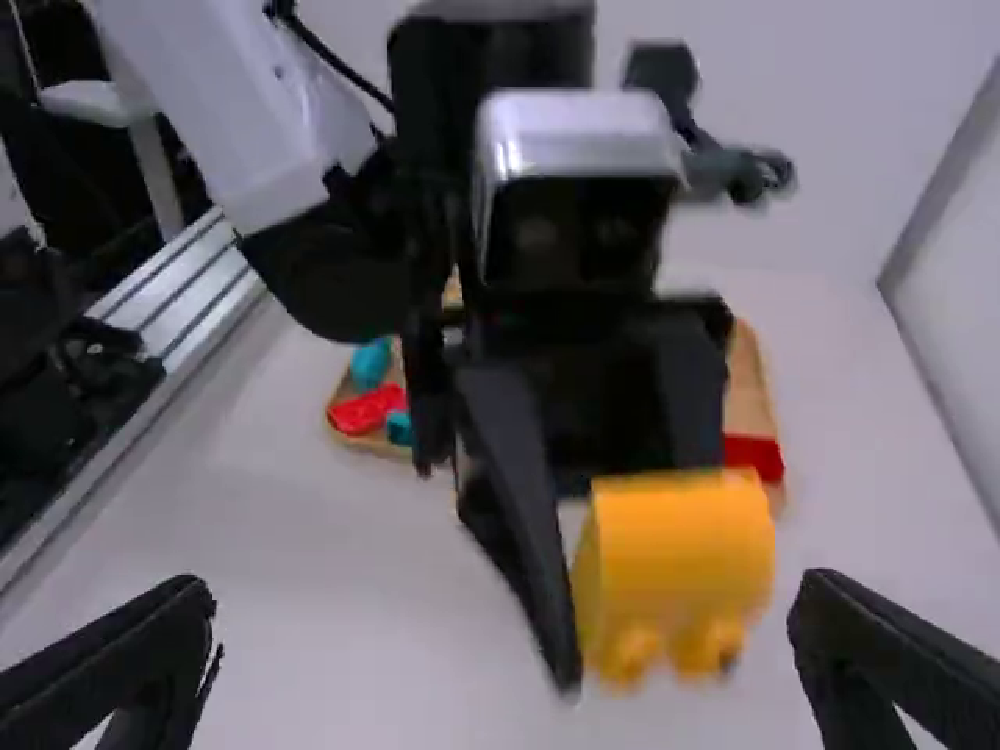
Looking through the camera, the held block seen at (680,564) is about 10.6 cm away.
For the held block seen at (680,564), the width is 4.1 cm.
